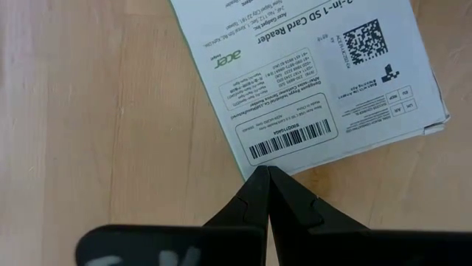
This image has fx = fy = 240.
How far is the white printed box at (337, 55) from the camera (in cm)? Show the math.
True span ~ 8.4 cm
Edge pixels: (208, 94), (419, 31)
Span in pixels = sqrt((419 - 208)**2 + (94 - 31)**2) = 220 px
Distance = focal length * true span / span in pixels = 240 * 8.4 / 220 = 9.2 cm
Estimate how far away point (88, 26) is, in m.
0.126
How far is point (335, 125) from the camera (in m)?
0.095
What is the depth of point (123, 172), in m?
0.131
